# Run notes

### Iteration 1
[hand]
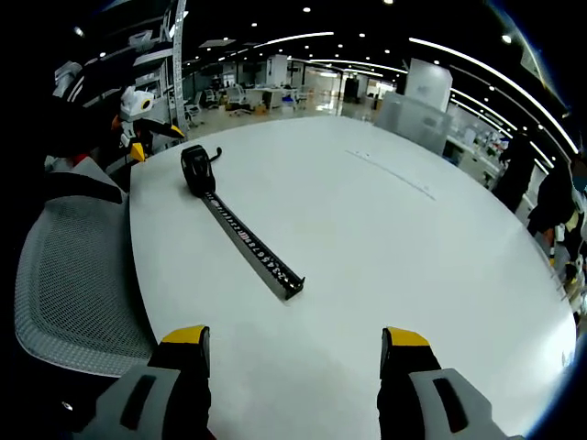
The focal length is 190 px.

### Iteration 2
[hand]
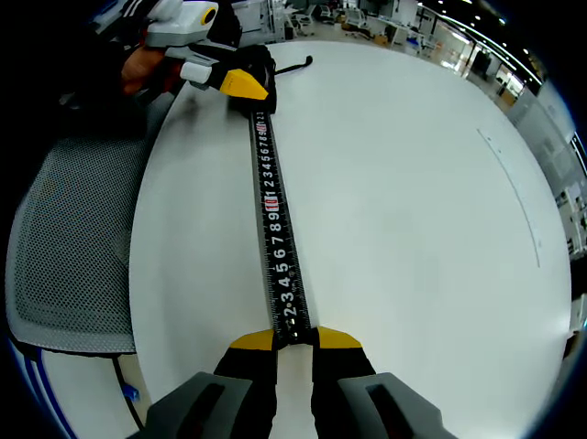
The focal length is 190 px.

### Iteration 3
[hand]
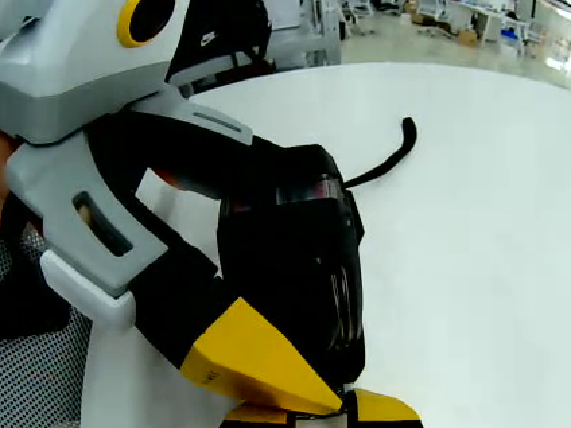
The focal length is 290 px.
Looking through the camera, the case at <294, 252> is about 0.095 metres away.
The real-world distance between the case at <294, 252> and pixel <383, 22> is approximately 4.893 metres.
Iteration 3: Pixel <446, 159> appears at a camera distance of 0.222 metres.
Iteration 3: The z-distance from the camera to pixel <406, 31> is 3.249 metres.
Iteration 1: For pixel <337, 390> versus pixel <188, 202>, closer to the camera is pixel <337, 390>.
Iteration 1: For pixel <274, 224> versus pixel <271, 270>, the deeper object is pixel <274, 224>.
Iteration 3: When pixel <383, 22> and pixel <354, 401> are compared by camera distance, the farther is pixel <383, 22>.
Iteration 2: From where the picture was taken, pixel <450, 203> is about 0.152 metres away.
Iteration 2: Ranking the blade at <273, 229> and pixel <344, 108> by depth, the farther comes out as pixel <344, 108>.
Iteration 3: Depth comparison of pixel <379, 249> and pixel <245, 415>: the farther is pixel <379, 249>.
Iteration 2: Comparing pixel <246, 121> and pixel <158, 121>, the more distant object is pixel <158, 121>.
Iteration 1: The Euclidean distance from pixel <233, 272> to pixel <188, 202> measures 0.181 metres.
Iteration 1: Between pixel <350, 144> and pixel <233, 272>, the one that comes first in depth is pixel <233, 272>.
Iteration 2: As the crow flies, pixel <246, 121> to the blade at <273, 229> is 0.157 metres.
